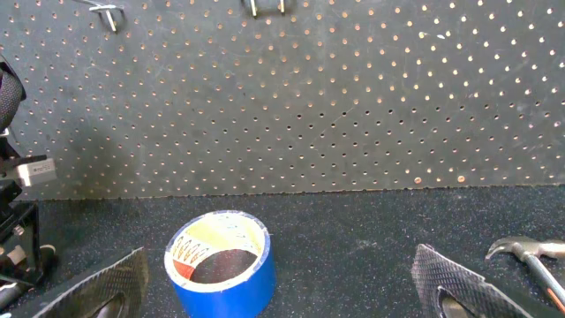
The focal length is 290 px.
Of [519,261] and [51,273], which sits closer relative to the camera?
[519,261]

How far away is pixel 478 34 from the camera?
0.279 meters

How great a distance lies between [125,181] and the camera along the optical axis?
15.54 inches

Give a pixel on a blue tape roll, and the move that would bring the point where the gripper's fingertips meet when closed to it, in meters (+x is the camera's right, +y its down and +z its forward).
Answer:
(221, 263), offset (-0.060, 0.071, 0.189)

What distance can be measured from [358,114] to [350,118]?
11mm

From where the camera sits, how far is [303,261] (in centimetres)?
28.2

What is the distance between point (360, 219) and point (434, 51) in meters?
0.191

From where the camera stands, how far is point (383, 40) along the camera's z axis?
0.290 m

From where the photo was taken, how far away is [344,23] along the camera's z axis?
287 mm

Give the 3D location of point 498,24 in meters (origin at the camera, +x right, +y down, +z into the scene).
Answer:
(0.207, -0.131, 0.274)

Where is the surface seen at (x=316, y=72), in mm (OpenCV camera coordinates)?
(38, -95, 310)

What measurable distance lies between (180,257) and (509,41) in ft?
1.218

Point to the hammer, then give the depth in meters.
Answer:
(530, 256), 0.249 meters

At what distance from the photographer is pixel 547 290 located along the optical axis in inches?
8.88

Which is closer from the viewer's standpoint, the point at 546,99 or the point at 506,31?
the point at 506,31

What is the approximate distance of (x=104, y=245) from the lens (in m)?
0.330

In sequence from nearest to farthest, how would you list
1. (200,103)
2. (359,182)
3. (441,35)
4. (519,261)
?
(519,261) < (441,35) < (200,103) < (359,182)

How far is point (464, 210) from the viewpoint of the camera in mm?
319

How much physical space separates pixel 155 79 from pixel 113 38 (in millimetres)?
60
